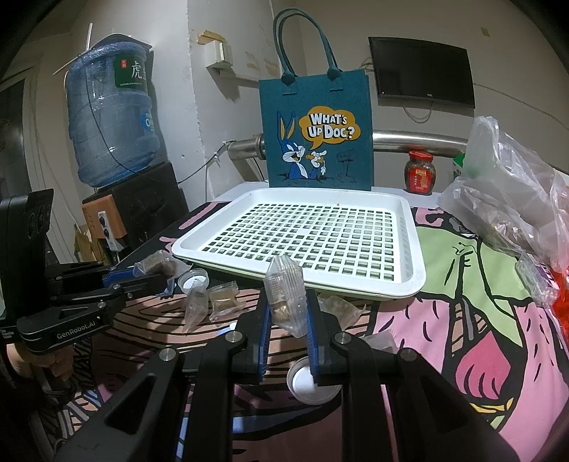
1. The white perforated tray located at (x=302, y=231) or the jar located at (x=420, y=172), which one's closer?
The white perforated tray, by the look of it.
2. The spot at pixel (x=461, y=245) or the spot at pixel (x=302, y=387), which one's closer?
The spot at pixel (x=302, y=387), by the look of it.
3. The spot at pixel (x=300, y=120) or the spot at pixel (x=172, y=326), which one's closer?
The spot at pixel (x=172, y=326), by the look of it.
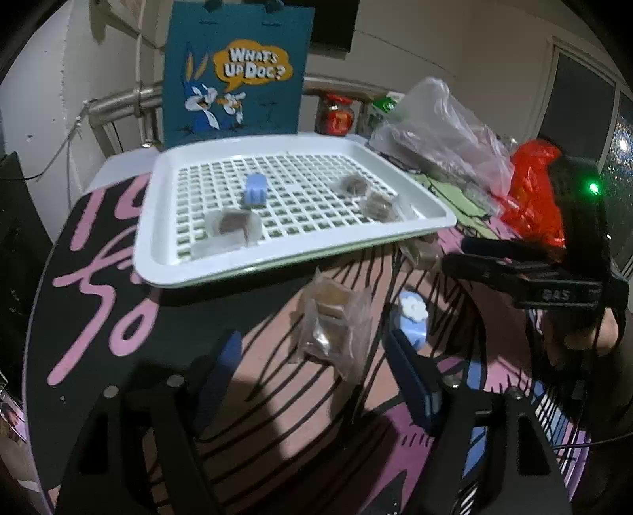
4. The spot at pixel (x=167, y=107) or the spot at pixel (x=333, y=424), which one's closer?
The spot at pixel (x=333, y=424), by the look of it.
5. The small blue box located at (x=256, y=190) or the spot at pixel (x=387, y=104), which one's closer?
The small blue box located at (x=256, y=190), by the look of it.
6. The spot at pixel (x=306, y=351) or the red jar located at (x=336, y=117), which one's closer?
The spot at pixel (x=306, y=351), by the look of it.
